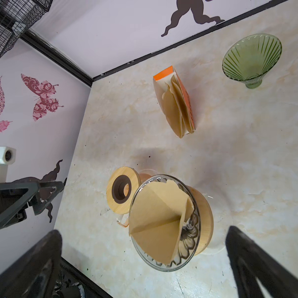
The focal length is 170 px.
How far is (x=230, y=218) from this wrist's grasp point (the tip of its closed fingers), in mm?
302

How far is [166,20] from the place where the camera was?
1.720 ft

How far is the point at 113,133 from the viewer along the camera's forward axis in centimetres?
61.5

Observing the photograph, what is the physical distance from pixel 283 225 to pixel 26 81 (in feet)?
2.89

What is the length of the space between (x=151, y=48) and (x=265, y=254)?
0.69 meters

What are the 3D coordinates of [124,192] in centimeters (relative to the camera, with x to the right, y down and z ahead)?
(-5.9, 9.6, 40.3)

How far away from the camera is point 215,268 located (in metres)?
0.33

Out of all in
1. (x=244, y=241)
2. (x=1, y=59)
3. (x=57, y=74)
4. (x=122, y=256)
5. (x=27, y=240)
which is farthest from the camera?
(x=57, y=74)

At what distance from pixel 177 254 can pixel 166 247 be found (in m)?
0.02

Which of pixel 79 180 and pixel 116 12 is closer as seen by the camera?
pixel 116 12

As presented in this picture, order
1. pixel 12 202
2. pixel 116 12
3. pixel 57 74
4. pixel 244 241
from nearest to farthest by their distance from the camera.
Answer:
1. pixel 244 241
2. pixel 12 202
3. pixel 116 12
4. pixel 57 74

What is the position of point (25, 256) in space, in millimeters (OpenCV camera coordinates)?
(-54, 44, 73)

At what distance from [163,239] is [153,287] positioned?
0.743 feet

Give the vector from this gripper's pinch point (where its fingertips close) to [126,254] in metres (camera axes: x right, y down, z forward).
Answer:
(-0.055, 0.212, 0.354)

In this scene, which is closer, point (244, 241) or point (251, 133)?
point (244, 241)

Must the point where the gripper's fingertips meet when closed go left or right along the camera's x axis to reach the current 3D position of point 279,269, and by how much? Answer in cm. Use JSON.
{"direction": "right", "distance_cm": 5.4}

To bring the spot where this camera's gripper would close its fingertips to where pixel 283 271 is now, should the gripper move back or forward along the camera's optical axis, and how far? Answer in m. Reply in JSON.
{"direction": "back", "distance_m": 0.031}

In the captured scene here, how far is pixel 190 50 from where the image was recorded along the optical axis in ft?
1.67

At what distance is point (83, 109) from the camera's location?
0.84 metres

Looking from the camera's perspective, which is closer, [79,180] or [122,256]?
[122,256]

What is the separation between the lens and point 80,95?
2.724ft

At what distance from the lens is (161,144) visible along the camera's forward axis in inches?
18.83

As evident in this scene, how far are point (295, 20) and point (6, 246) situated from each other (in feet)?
3.47

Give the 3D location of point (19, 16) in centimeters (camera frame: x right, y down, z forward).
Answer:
(-47.4, -45.6, 57.2)

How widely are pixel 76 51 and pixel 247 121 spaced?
0.72 m

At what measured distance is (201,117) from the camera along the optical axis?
429 millimetres

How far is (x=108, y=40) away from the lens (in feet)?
2.05
